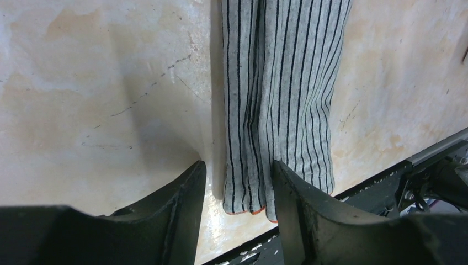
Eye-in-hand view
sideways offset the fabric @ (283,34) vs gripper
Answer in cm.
2.5 cm right
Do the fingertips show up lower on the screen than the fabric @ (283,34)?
yes
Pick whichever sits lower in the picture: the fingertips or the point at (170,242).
the point at (170,242)
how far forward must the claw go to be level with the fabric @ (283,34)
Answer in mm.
roughly 44 mm
